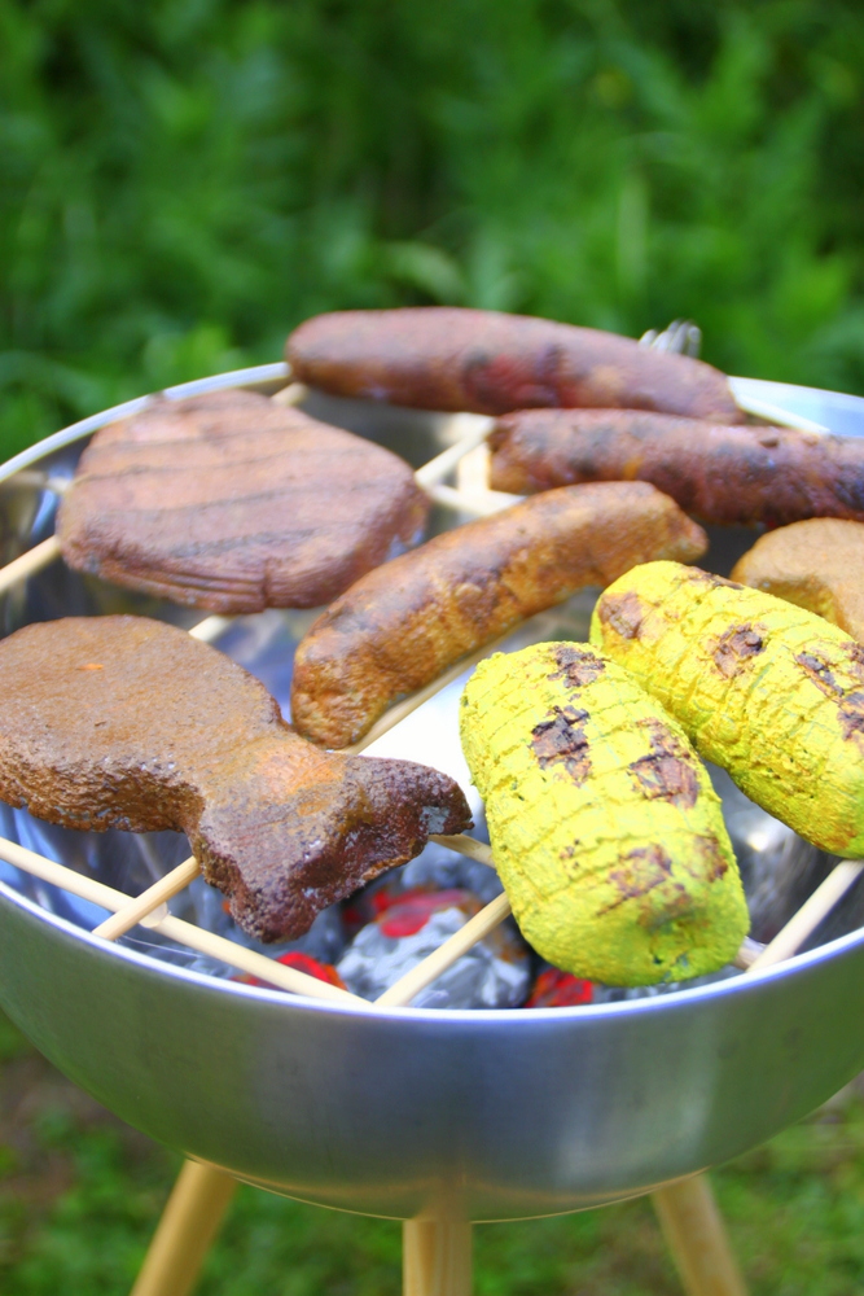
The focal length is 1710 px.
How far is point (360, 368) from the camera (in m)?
0.506
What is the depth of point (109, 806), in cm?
38.0
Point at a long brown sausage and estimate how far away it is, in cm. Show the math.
Position in the image: (496, 364)
Endpoints: (286, 345), (726, 384)
Size in pixels = √((726 − 286)² + (384 − 345)²) = 442 px
Physical size ≈ 12.8 cm
Depth = focal length × physical size / size in pixels = 1710 × 12.8 / 442 = 49.5 cm
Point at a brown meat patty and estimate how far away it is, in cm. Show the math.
Position in the image: (236, 504)
Endpoints: (62, 502), (428, 507)
Size in pixels = √((428 − 62)² + (507 − 502)²) = 366 px
Physical size ≈ 9.7 cm
Depth = focal length × physical size / size in pixels = 1710 × 9.7 / 366 = 45.3 cm
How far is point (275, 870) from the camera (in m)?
0.347
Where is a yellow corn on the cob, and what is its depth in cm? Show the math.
Position in the image: (600, 819)
Endpoints: (509, 653), (688, 975)
Size in pixels = √((688 − 509)² + (975 − 653)²) = 368 px
Physical size ≈ 7.3 cm
Depth = focal length × physical size / size in pixels = 1710 × 7.3 / 368 = 33.9 cm
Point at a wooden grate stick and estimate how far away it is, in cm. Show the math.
Position in the image: (149, 901)
Endpoints: (101, 936), (198, 863)
Size in pixels = √((198 − 101)² + (936 − 863)²) = 121 px
Physical size ≈ 2.5 cm
Depth = focal length × physical size / size in pixels = 1710 × 2.5 / 121 = 35.3 cm
